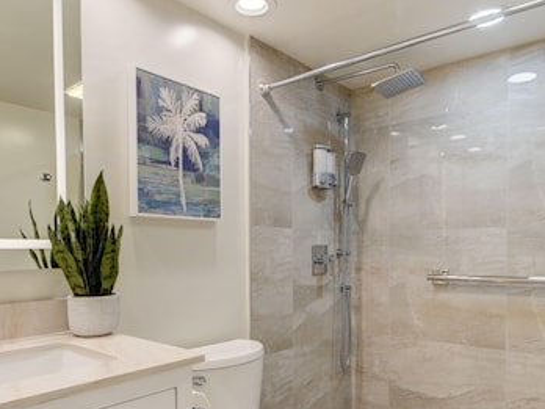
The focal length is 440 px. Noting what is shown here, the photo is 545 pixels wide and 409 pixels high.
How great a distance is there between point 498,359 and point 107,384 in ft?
6.72

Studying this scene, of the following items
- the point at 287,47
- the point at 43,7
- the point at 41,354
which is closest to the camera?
the point at 41,354

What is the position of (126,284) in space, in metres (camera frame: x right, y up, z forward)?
(-0.53, -0.29, 1.58)

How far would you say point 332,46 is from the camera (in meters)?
2.32

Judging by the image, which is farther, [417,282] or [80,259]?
[417,282]

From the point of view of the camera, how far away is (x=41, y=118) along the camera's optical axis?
56.7 inches

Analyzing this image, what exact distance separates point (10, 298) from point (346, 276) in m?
1.88

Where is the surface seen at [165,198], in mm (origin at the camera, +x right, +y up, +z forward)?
(-415, 20, 1705)

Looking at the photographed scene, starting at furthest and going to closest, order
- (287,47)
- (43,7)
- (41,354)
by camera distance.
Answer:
(287,47) > (43,7) > (41,354)

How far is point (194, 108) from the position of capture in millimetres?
1859

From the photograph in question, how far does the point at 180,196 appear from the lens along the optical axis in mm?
1760

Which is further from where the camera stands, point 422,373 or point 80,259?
point 422,373

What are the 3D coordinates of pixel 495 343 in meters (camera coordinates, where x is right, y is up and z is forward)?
(1.17, -0.73, 2.24)

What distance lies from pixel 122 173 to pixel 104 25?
0.53m

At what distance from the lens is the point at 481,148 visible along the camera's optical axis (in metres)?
2.37

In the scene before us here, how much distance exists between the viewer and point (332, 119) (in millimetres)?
2697

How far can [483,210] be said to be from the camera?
7.66 feet

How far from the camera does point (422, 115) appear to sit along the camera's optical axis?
257 cm

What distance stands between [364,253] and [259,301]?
938mm

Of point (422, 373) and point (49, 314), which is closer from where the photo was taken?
point (49, 314)

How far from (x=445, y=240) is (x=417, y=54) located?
1.02 m

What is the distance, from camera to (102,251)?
1361mm

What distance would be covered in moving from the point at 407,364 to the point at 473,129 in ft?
4.51
